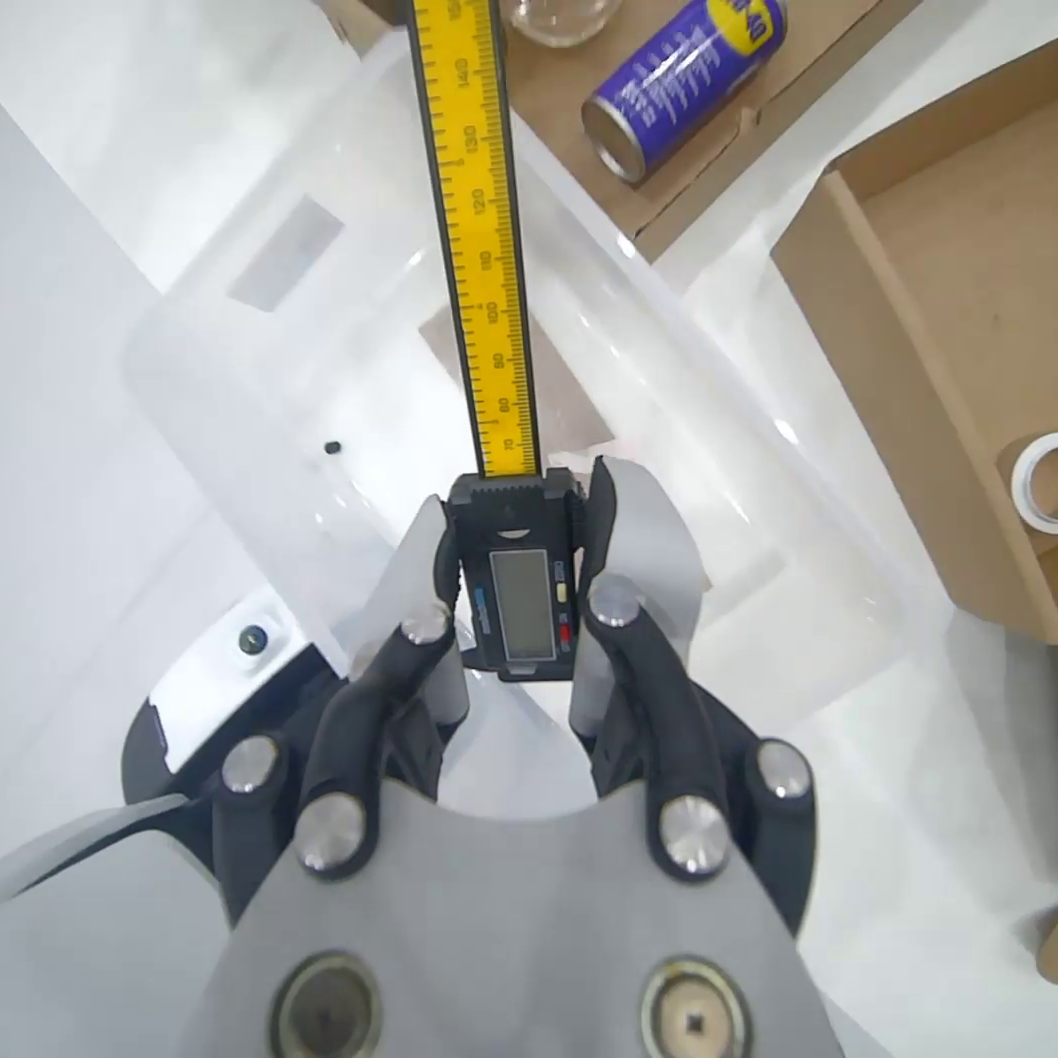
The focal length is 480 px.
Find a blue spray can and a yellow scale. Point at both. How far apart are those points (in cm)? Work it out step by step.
Blue spray can: pixel (711, 45), depth ≈ 19.9 cm
Yellow scale: pixel (454, 34), depth ≈ 8.2 cm
Gap in the image plane ≈ 15.4 cm
Depth gap = 19.9 − 8.2 = 11.7 cm
Distance = √(gap in the image plane² + depth gap²) = √(15.4² + 11.7²) = 19.3 cm
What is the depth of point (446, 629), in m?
0.086
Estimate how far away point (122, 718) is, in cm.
121.2
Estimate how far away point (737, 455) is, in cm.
25.4
